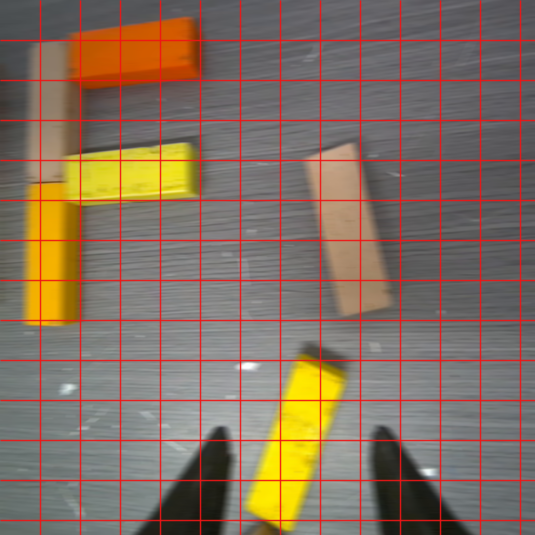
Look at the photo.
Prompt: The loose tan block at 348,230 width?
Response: About 30 millimetres, judging by the image.

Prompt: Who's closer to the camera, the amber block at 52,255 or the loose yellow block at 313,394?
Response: The loose yellow block, by the look of it.

